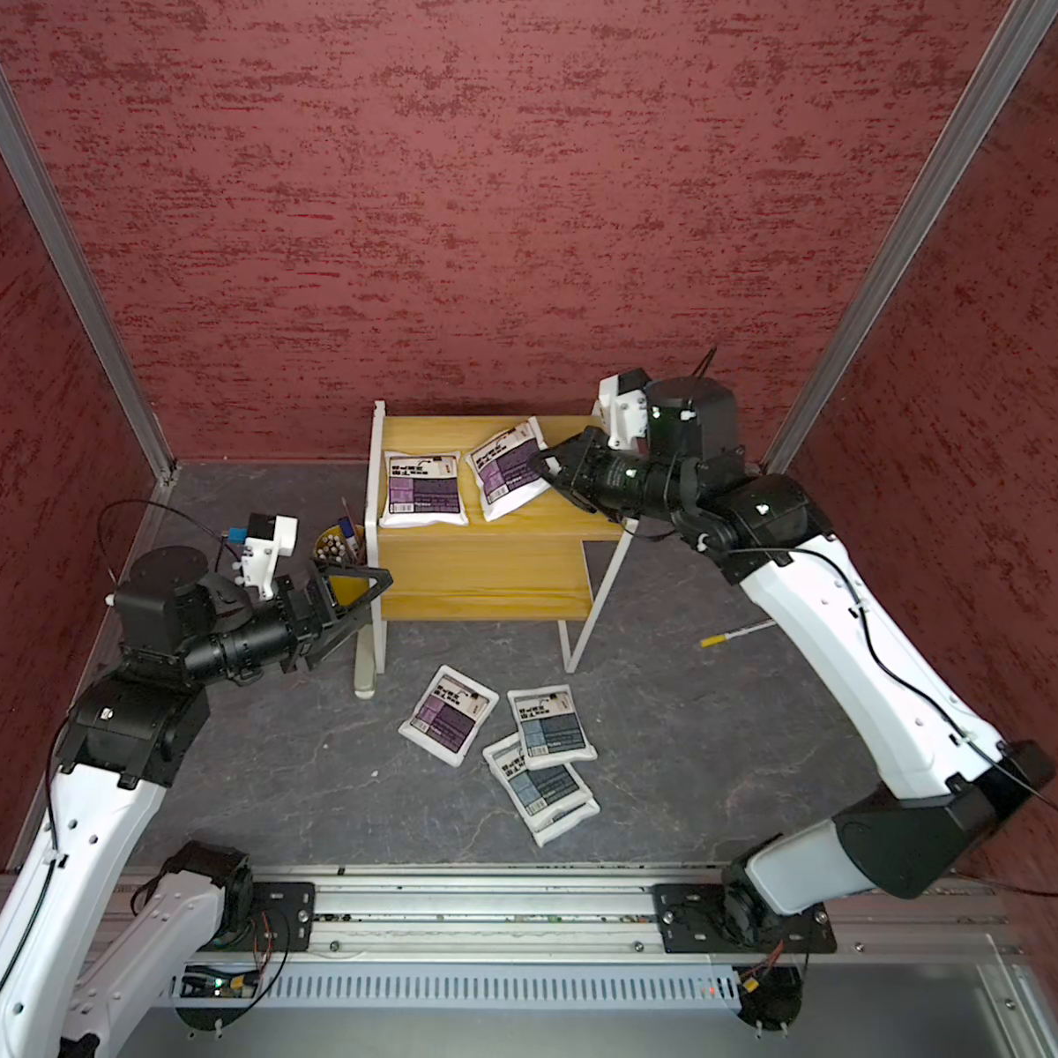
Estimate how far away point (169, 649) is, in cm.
48.3
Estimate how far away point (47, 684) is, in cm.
91.6
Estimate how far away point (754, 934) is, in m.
0.665
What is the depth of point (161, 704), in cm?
47.5
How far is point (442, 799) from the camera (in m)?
0.845
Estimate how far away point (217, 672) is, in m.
0.539
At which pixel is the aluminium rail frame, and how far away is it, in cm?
(674, 958), 73.2 cm
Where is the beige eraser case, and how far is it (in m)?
(365, 653), 0.932 m
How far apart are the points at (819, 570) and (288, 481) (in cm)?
94.3
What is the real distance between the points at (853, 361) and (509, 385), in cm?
56.1
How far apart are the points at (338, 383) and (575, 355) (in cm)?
41.3
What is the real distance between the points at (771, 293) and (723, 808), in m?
0.761
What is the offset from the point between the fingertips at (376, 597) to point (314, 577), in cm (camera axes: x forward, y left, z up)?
-8.7, 4.4, 2.6
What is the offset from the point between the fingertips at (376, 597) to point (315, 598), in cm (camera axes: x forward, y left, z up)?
-9.4, 4.2, 1.0
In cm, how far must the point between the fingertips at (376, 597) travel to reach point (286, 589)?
10.4
